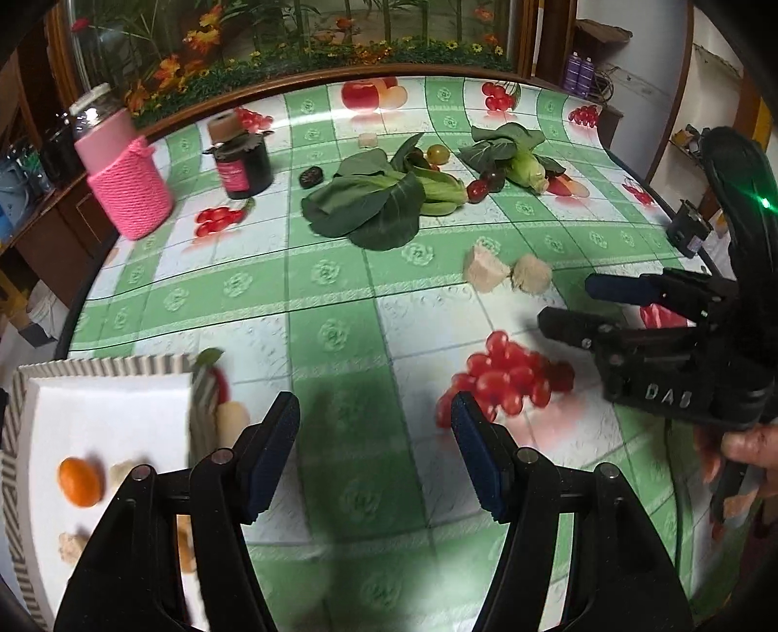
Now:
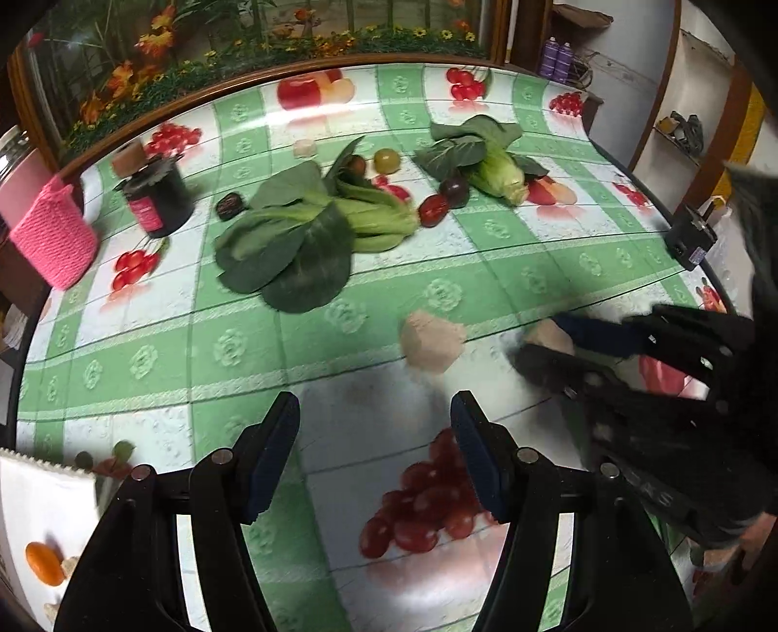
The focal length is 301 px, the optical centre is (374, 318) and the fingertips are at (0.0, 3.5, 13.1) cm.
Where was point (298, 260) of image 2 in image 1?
[382, 214]
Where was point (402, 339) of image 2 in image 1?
[464, 269]
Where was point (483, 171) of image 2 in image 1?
[514, 166]
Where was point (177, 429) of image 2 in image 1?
[272, 332]
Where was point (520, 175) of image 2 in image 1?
[542, 170]
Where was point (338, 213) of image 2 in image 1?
[415, 180]
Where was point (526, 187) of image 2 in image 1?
[547, 179]
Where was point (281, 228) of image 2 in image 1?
[366, 191]
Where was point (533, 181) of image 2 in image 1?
[553, 177]
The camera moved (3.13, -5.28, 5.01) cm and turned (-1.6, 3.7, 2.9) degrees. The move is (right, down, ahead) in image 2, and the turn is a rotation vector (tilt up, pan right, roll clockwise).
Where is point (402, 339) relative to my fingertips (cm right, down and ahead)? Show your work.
Match in image 1: (464, 269)
Lens distortion: small
Corrected for the turn = (464, 269) rotated by (1.6, -3.7, -2.9) degrees = (441, 257)
Shift in y = 257 - 339 = -82 px
Pixels from centre = 257 - 318 = -61 px
Depth = (focal length × move down - pixels from centre × move ahead) / shift = (301 × (-5.28) - (-61) × 5.01) / (-82) = (-1589.28 - (-305.61)) / (-82) = -1283.67 / (-82) = 15.7 cm
Right of the camera = (x - centre x) × depth / focal length = (402 - 374) × 15.7 / 301 = 1.5 cm
Down from the camera = (y - centre y) × depth / focal length = (339 - 318) × 15.7 / 301 = 1.1 cm
Offset = (right, down, depth) - fingertips = (1.5, 1.1, 15.7) - (0.0, 3.5, 13.1) = (1.5, -2.4, 2.6) cm
Is that point where the fingertips would close? no
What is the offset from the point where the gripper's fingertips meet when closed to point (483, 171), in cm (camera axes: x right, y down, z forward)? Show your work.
Match in image 1: (514, 166)
Lens distortion: too large to triangulate
Depth ≈ 21.4 cm
Right of the camera ≈ 8.9 cm
Down from the camera ≈ -12.1 cm
Offset = (right, down, depth) - fingertips = (8.9, -12.1, 21.4) - (0.0, 3.5, 13.1) = (8.9, -15.6, 8.3) cm
Is that point where the fingertips would close? no
